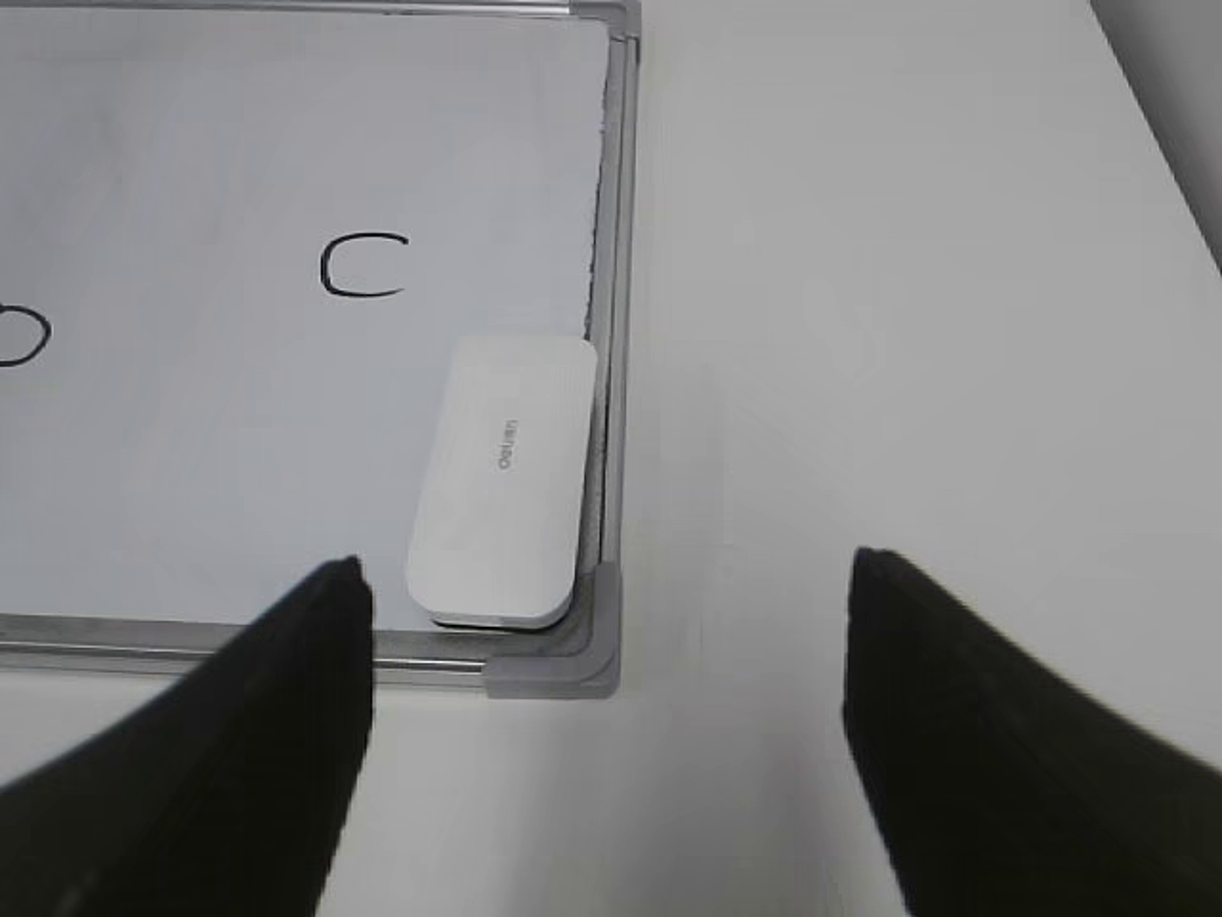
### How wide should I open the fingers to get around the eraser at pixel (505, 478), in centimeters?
6.0 centimeters

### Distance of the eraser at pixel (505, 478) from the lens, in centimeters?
35.3 centimeters

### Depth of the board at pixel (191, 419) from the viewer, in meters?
0.403 meters

